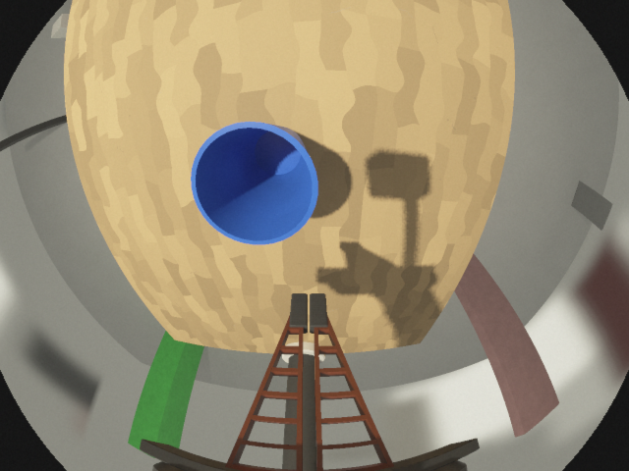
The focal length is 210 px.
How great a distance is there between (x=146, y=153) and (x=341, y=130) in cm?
21.4

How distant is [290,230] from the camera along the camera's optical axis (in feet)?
0.393

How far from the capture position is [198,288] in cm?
29.4

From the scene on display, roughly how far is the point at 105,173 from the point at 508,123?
1.697ft

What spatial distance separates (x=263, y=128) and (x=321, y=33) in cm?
13.1

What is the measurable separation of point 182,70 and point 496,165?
0.361m

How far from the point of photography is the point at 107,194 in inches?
7.76

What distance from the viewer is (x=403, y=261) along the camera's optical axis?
26.3 cm

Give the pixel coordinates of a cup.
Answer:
(255, 183)

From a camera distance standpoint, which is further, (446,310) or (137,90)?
(446,310)

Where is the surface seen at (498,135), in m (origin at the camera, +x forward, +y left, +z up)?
(0.163, -0.216, 0.117)

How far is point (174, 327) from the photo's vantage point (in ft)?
1.230

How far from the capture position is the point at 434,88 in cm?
14.6

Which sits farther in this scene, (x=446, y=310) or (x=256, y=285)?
(x=446, y=310)

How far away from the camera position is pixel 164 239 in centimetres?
24.1

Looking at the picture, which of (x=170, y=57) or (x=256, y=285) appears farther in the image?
(x=256, y=285)

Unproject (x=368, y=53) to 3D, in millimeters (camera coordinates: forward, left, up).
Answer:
(133, -47, 159)

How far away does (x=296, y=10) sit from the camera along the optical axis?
0.108m
